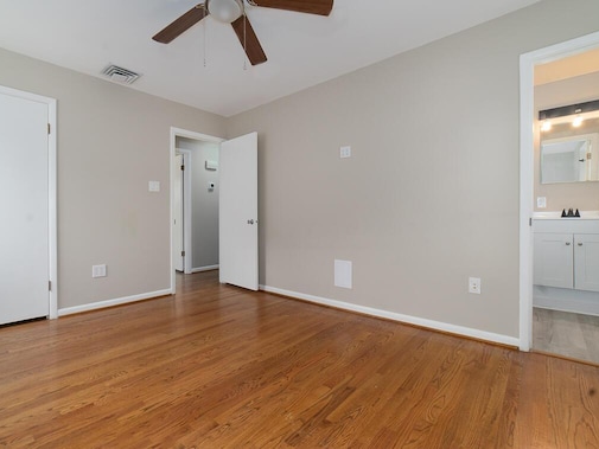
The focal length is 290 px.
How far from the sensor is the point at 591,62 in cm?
309

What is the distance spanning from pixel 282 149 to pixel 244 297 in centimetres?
192

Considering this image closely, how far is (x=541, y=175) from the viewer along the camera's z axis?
3.71 metres

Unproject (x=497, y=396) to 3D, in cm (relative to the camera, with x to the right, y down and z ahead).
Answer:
(107, 94, 166)

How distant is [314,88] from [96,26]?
2.13m

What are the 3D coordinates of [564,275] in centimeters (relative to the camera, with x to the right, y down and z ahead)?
(274, 53, 323)

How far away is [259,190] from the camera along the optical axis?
3.92 metres

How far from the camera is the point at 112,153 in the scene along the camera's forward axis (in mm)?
3053

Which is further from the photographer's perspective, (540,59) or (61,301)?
(61,301)

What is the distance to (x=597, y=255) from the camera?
10.2ft

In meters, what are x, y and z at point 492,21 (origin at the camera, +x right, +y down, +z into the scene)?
(1.47, -1.56, 2.33)

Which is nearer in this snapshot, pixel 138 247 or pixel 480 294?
pixel 480 294

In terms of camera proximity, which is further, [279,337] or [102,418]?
[279,337]

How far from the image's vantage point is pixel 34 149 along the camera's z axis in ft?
8.34

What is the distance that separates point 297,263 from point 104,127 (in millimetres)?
2653

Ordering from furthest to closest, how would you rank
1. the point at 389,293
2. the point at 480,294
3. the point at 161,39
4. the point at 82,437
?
the point at 389,293
the point at 480,294
the point at 161,39
the point at 82,437

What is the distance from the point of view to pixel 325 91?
326 cm

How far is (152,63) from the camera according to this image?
2.73 meters

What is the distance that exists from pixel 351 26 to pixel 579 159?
3.11m

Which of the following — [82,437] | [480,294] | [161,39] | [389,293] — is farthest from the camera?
[389,293]

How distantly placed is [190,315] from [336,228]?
1777 millimetres

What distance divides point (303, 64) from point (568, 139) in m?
3.20

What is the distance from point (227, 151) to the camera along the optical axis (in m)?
4.06
